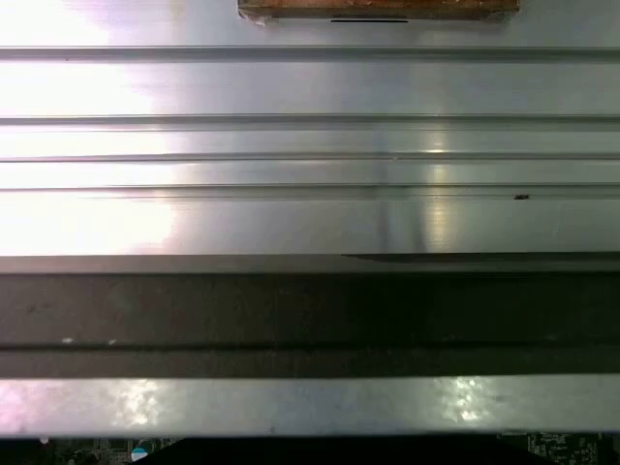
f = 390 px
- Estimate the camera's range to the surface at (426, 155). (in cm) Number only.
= 22.9
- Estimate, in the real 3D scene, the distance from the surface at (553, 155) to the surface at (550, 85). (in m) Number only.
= 0.041
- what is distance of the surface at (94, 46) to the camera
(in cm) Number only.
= 21.7
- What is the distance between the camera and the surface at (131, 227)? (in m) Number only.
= 0.228
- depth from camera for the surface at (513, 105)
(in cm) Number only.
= 22.5
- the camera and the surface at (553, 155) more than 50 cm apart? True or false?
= false
